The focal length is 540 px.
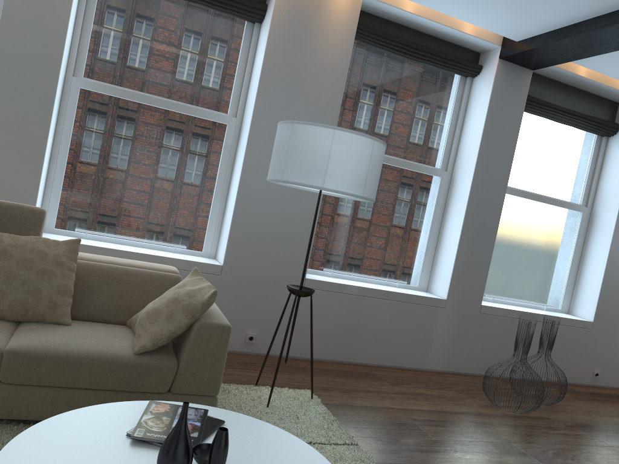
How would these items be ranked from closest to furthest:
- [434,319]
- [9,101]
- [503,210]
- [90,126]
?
[9,101]
[90,126]
[434,319]
[503,210]

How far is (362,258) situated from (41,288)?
287 cm

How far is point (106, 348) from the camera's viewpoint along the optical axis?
8.46 feet

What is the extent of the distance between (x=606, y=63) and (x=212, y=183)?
3.56m

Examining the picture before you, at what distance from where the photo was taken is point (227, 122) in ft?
14.3

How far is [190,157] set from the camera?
4299 mm

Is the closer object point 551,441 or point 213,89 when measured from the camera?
point 551,441

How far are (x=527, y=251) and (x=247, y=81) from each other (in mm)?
3332

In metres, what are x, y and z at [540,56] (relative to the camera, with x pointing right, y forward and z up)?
(1.96, 4.55, 1.49)

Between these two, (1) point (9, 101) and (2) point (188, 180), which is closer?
(1) point (9, 101)

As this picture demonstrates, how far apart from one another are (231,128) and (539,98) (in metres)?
3.11

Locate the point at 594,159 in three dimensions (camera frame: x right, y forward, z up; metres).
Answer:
(3.07, 5.77, 0.78)

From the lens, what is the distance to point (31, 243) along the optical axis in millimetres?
2844

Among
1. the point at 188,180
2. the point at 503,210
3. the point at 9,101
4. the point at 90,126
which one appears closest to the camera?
the point at 9,101

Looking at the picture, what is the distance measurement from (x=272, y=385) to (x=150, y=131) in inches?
86.4

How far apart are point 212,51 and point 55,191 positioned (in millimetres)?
1630

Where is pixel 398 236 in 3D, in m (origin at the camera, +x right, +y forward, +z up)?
(0.83, 5.03, -0.04)

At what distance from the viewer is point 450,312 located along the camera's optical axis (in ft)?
16.1

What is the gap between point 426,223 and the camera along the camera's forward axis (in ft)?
16.8

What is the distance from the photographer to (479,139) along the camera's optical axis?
4851mm

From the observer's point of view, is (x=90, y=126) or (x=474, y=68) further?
(x=474, y=68)

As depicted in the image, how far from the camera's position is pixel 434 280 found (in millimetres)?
5116

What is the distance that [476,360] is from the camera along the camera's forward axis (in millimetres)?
5083
